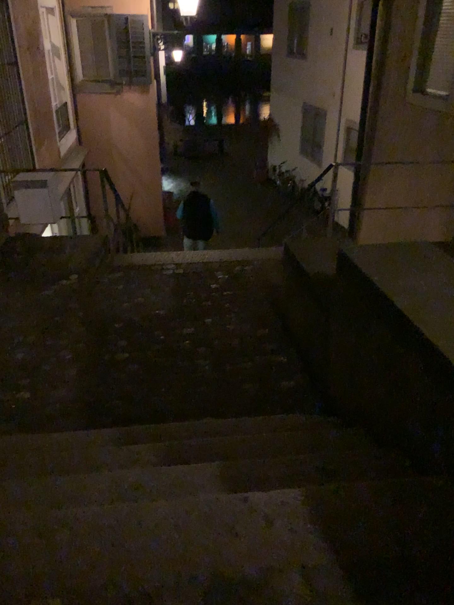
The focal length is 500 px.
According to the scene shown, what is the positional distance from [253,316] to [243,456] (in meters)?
1.90

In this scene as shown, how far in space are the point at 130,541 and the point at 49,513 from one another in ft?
1.07

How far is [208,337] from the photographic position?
3652mm

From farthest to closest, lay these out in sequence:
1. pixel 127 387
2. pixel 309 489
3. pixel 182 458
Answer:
pixel 127 387 → pixel 182 458 → pixel 309 489

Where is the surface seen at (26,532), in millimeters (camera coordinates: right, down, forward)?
(-613, 724, 1537)

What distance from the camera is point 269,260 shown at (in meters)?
4.97

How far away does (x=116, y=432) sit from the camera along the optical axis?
2.49m

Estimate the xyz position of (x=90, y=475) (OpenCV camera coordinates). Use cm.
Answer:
(-53, 70, 197)

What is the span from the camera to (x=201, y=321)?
387 cm

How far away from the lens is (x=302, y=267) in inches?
129

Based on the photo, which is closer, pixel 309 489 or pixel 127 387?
pixel 309 489

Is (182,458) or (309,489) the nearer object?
(309,489)

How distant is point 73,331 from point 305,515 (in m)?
2.64

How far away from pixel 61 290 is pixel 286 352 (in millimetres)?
2113

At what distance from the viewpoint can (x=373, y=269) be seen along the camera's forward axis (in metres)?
2.33

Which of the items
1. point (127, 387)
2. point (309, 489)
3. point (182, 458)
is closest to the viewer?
point (309, 489)

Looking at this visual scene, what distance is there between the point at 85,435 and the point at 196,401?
766 millimetres

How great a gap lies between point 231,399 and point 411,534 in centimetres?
162

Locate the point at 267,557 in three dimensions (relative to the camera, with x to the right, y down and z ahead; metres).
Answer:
(0.12, 0.75, 1.43)

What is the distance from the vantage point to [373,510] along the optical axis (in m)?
1.58

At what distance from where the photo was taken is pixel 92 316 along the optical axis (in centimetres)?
396

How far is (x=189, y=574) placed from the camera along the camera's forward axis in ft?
4.53
